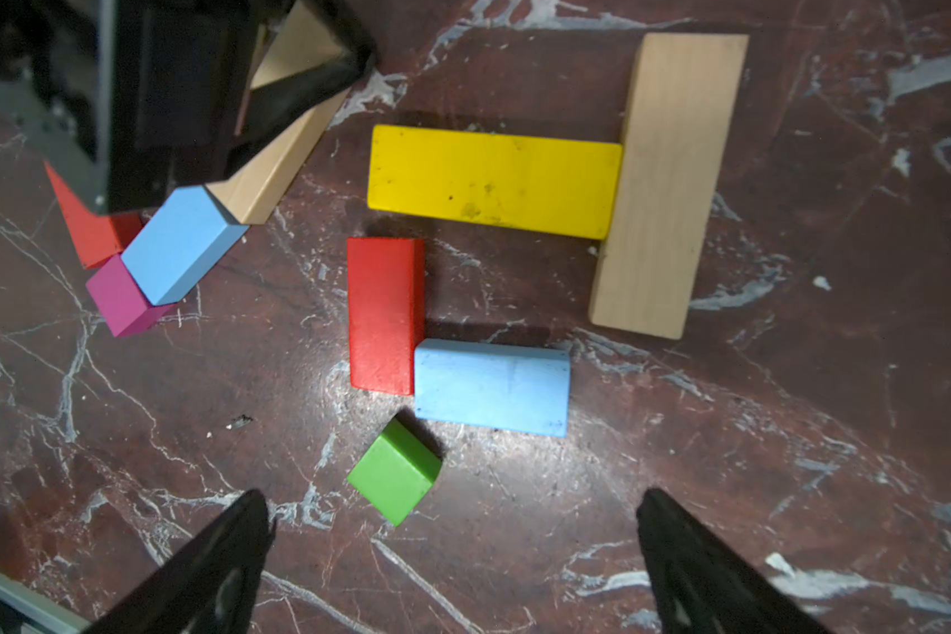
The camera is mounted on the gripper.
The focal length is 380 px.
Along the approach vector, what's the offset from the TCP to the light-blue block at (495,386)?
53 millimetres

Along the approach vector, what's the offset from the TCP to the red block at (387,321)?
70 millimetres

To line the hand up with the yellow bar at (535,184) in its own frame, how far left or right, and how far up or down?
right: 29 millimetres and up: 61 millimetres

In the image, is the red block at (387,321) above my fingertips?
yes

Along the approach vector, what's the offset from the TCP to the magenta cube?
99 millimetres

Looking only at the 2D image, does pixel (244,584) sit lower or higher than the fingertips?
lower

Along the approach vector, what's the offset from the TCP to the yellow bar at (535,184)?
72 millimetres

